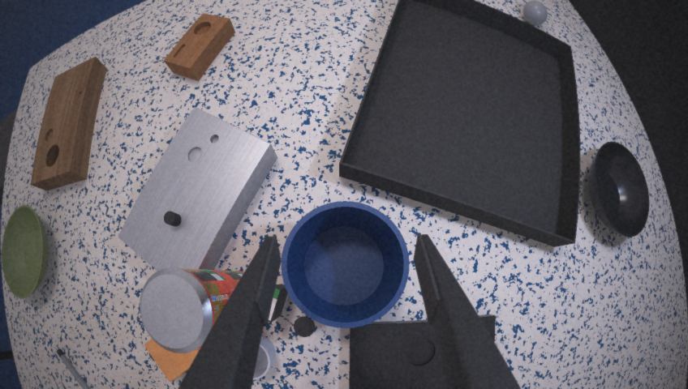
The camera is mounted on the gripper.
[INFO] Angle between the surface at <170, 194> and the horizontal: 0 degrees
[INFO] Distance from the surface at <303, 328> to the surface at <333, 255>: 3.0 inches
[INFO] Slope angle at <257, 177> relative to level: 90 degrees
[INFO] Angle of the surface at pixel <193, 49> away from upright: 90 degrees
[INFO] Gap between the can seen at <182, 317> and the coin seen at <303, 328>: 1.3 inches
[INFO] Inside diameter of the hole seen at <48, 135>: 0.8 inches
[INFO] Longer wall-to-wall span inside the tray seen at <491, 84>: 11.6 inches
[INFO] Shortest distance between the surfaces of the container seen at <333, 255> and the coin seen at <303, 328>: 0.7 inches
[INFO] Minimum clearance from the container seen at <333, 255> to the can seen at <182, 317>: 1.4 inches
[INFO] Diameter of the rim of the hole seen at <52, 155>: 1.3 inches
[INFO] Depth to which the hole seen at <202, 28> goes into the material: 0.3 inches
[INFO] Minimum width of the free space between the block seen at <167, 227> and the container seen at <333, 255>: 2.6 inches
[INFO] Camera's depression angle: 76 degrees
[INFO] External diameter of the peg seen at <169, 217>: 0.5 inches
